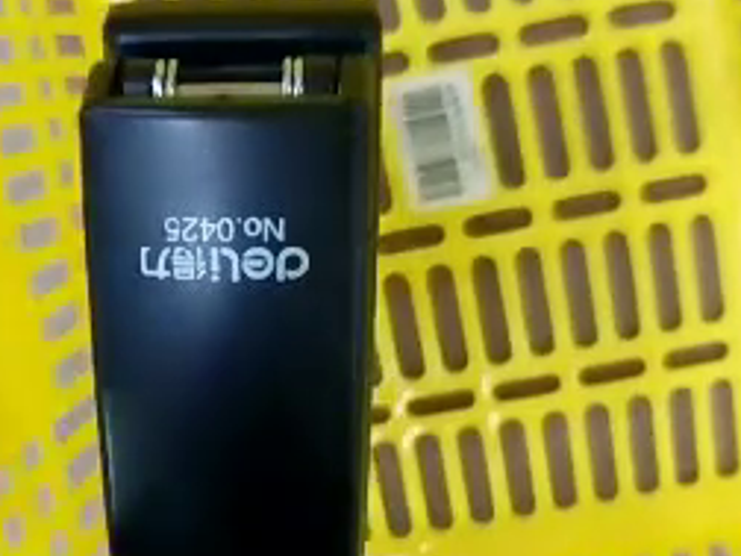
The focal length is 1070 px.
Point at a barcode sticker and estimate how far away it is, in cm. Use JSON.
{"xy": [436, 119], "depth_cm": 31.1}
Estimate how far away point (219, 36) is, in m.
0.112
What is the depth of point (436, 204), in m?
0.318
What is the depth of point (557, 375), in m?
0.325
